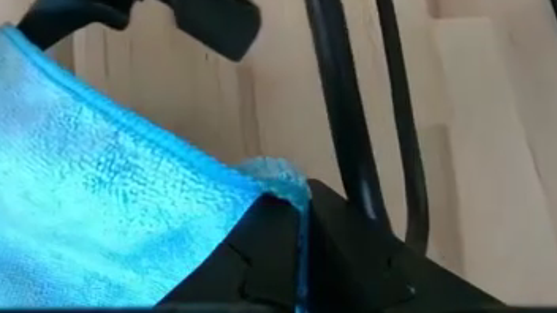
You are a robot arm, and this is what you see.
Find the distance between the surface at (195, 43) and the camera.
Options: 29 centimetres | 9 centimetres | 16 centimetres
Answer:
29 centimetres
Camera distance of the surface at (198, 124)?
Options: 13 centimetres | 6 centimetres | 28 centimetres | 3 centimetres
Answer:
28 centimetres
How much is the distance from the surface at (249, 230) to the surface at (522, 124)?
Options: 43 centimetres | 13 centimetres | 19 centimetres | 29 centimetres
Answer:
29 centimetres
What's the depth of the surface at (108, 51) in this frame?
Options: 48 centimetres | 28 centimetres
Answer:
28 centimetres
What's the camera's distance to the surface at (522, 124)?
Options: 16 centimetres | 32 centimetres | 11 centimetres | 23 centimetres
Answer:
32 centimetres
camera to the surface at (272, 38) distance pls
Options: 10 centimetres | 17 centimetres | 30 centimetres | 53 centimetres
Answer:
30 centimetres
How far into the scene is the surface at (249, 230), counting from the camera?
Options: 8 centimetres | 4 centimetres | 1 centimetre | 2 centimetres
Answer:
8 centimetres
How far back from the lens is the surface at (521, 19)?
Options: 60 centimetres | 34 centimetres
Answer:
34 centimetres
